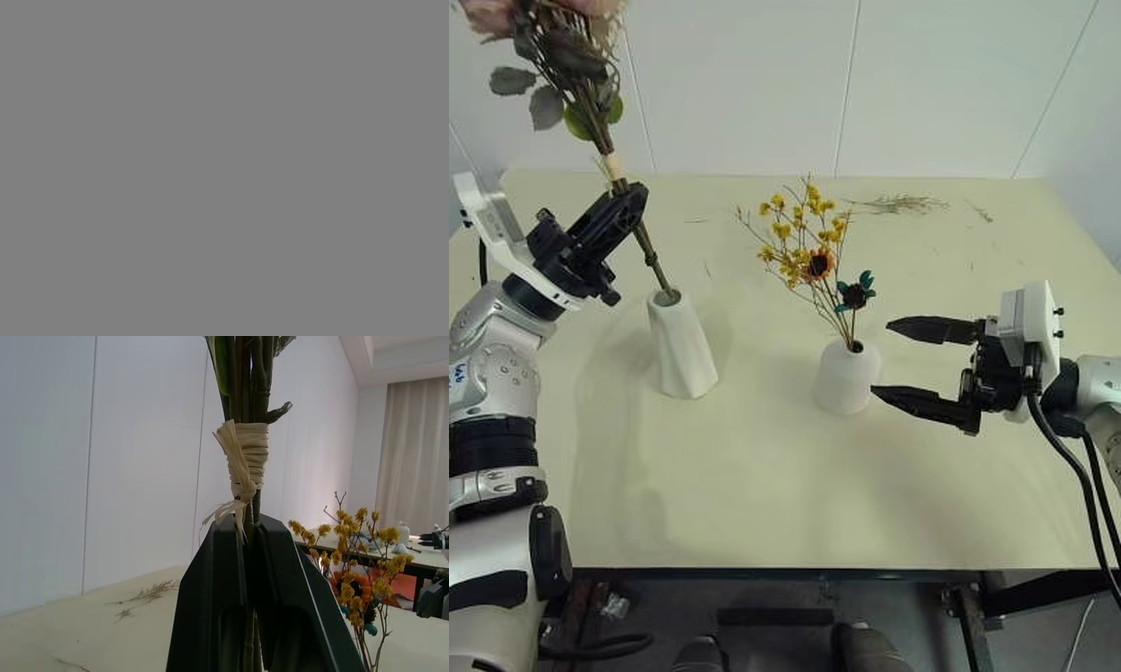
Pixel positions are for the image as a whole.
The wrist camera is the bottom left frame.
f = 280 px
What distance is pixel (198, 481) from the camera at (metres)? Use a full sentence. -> Pixel (198, 481) lies at roughly 0.847 metres from the camera.
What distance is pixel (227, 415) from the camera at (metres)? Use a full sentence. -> Pixel (227, 415) lies at roughly 0.096 metres from the camera.
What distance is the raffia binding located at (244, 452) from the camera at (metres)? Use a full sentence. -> The raffia binding located at (244, 452) lies at roughly 0.087 metres from the camera.
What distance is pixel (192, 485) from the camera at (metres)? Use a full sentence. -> Pixel (192, 485) lies at roughly 0.827 metres from the camera.
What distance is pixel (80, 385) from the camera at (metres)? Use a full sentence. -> Pixel (80, 385) lies at roughly 0.522 metres from the camera.
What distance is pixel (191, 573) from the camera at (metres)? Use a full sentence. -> Pixel (191, 573) lies at roughly 0.068 metres from the camera.
